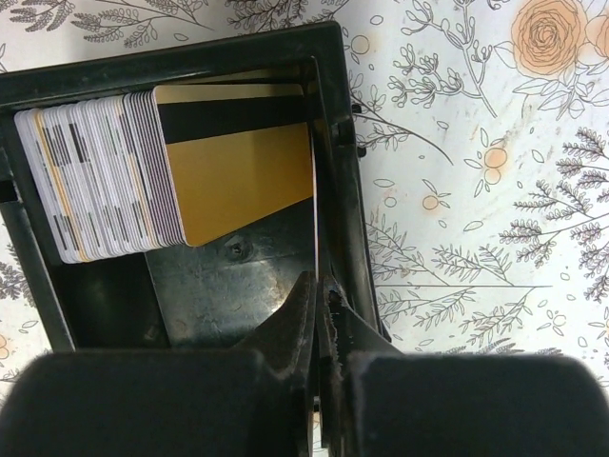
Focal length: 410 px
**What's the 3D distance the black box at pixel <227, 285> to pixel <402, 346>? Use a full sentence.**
The 3D distance between the black box at pixel <227, 285> and pixel <402, 346> comes to 11.0 centimeters.

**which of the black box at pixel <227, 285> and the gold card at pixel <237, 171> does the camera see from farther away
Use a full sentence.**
Between the black box at pixel <227, 285> and the gold card at pixel <237, 171>, the object deeper in the scene is the black box.

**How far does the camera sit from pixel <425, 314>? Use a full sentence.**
The image puts pixel <425, 314> at a depth of 24.2 centimeters.

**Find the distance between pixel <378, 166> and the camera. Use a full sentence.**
Pixel <378, 166> sits 21.8 centimeters from the camera.

